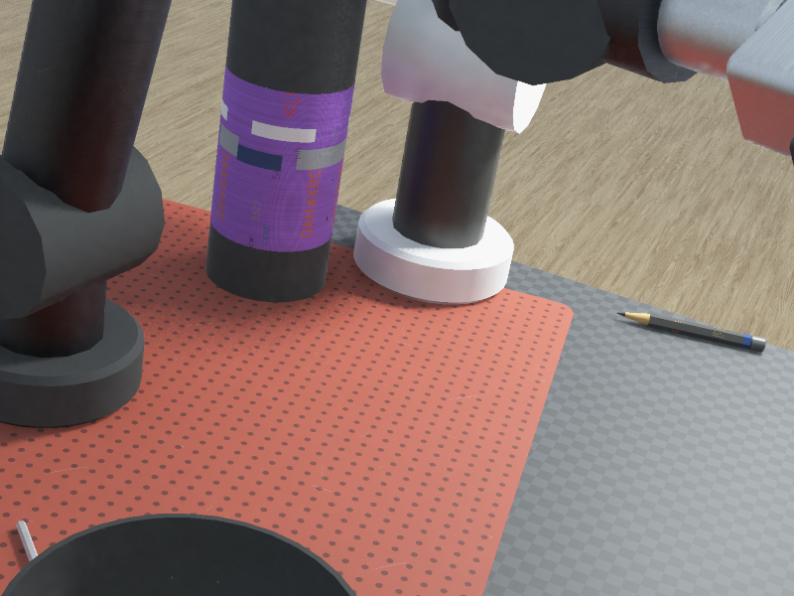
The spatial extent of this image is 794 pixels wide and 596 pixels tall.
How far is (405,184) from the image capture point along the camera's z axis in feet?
3.110

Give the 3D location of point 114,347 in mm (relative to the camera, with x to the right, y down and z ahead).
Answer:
(-166, 29, 759)

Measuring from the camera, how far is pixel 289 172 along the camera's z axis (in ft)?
2.837

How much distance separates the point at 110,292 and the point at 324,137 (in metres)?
0.182

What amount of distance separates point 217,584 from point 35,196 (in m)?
0.228

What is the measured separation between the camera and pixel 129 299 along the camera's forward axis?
2.895 feet

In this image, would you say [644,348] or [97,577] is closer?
[97,577]

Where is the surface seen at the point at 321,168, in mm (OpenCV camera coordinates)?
(-51, -88, 875)

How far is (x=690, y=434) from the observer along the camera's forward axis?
845mm

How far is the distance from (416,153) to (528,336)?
154mm

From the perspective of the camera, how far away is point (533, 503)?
2.460ft

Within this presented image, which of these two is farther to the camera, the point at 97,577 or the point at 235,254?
the point at 235,254

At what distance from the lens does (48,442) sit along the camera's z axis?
72.6 centimetres

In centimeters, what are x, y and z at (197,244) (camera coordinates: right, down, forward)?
(-15.0, -4.0, 97.1)

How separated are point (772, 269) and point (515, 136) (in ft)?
3.244

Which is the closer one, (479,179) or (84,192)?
(84,192)

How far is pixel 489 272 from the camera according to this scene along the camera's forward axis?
0.948 m

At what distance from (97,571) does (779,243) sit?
10.956 ft

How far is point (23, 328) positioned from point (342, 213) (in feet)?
1.270

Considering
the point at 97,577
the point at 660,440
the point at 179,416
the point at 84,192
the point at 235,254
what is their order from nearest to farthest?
the point at 97,577, the point at 84,192, the point at 179,416, the point at 660,440, the point at 235,254

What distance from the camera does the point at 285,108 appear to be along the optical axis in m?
0.843

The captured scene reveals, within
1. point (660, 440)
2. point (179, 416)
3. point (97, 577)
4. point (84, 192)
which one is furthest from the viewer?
point (660, 440)

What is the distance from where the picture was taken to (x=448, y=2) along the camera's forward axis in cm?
86.9
